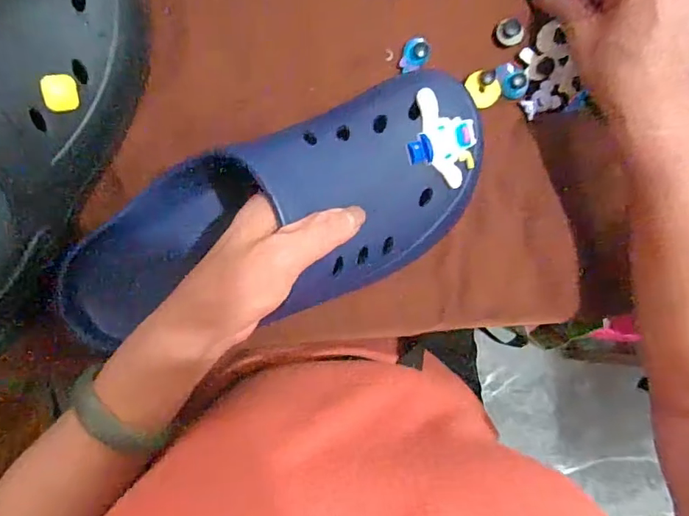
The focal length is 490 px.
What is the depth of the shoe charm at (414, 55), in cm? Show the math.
Edges: (414, 37), (414, 71)
Actual span ≈ 2.4 cm
Apparent span = 71 - 37 = 34 px
Distance from the camera = focal length × actual span / apparent span = 490 × 2.4 / 34 = 34.6 cm
